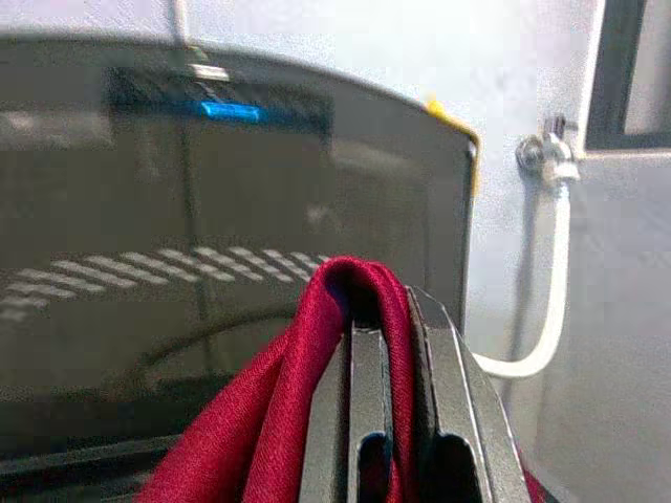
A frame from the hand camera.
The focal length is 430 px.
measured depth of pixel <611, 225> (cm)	63.2
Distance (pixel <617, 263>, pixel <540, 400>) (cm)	27.6
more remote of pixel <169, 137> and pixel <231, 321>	pixel <231, 321>
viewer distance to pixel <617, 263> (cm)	62.0
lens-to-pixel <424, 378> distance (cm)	7.3
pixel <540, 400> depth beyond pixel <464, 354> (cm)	66.3
